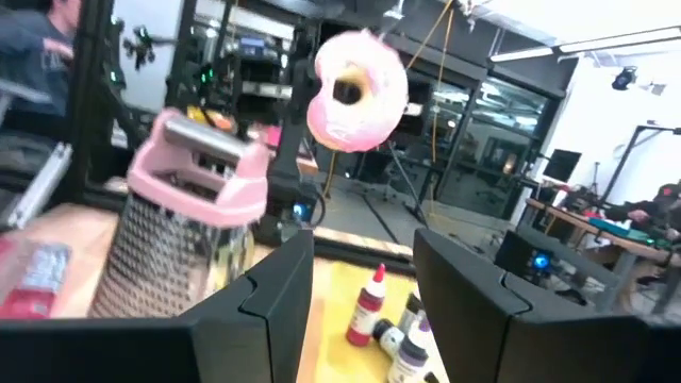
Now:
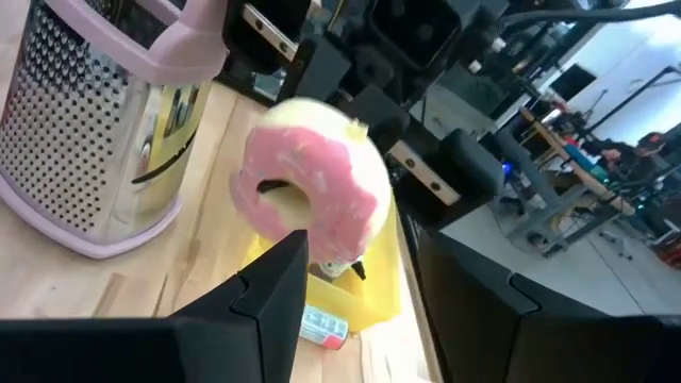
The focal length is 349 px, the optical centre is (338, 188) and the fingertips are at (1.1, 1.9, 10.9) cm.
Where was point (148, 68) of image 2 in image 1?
[216, 215]
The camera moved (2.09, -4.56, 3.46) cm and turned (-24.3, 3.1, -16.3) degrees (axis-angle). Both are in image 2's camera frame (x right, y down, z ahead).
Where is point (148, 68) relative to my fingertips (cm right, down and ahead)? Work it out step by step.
Same point in image 1: (216, 215)
Lens distortion: small
Corrected for the turn = (216, 215) rotated by (24.3, -3.1, 16.3) degrees = (203, 19)
Parallax in x = 203 - 148 = 55 px
Pixels from centre = 203 - 338 = -135 px
Depth = (focal length * move right - pixels from centre * move ahead) / parallax = (349 * 2.09 - (-135) * 3.46) / 55 = (729.41 - (-467.1)) / 55 = 1196.51 / 55 = 21.8 cm
Right of the camera ≈ -12.0 cm
Down from the camera ≈ -7.6 cm
Offset = (right, down, depth) - fingertips = (-12.0, -7.6, 21.8) - (1.1, 1.9, 10.9) = (-13.1, -9.5, 10.9) cm
Would the fingertips close on that exact spot? no
